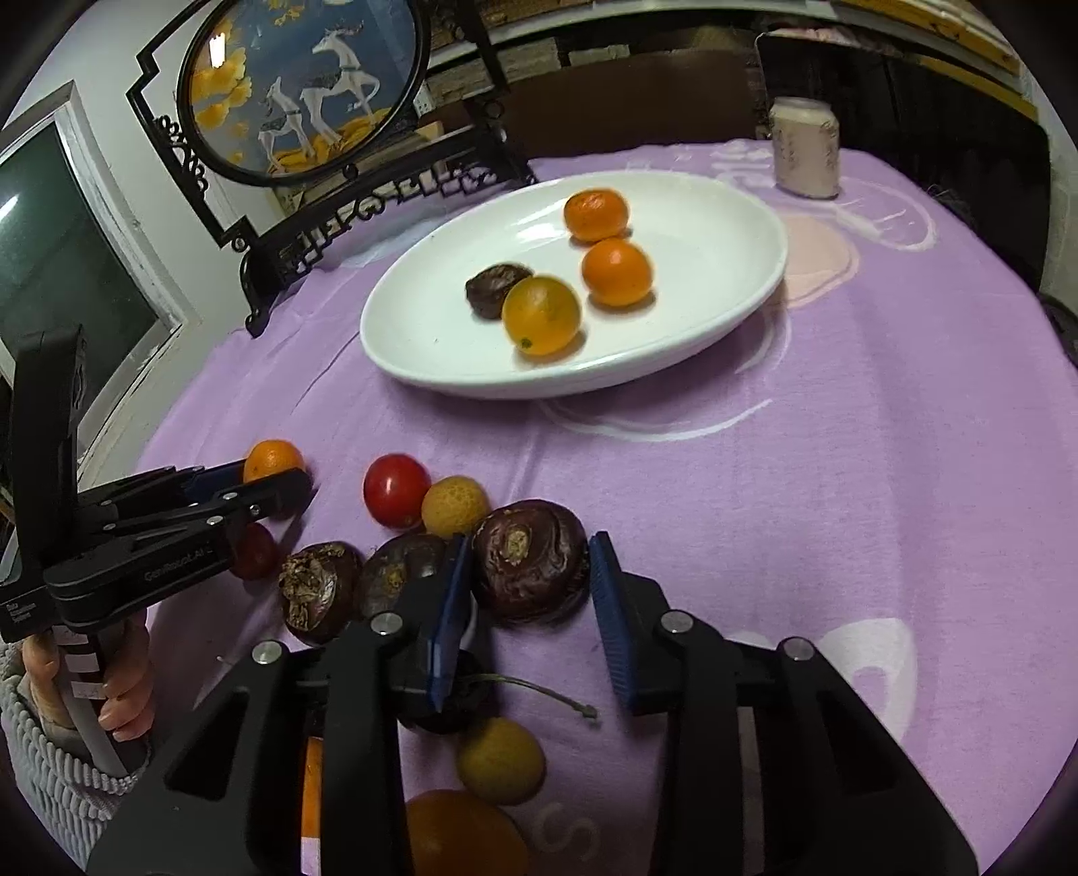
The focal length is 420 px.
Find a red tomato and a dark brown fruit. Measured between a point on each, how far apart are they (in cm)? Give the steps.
Red tomato: at (395, 484), depth ≈ 15.0 cm
Dark brown fruit: at (529, 546), depth ≈ 11.9 cm
Difference across the image ≈ 5.3 cm
Depth difference = 15.0 − 11.9 = 3.1 cm
Total distance = √(difference across the image² + depth difference²) = √(5.3² + 3.1²) = 6.1 cm
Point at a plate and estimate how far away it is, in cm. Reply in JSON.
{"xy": [713, 241], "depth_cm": 22.1}
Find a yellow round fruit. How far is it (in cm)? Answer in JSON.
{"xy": [499, 759], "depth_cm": 8.3}
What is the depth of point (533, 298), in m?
0.176
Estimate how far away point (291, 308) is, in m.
0.376
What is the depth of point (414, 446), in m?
0.195
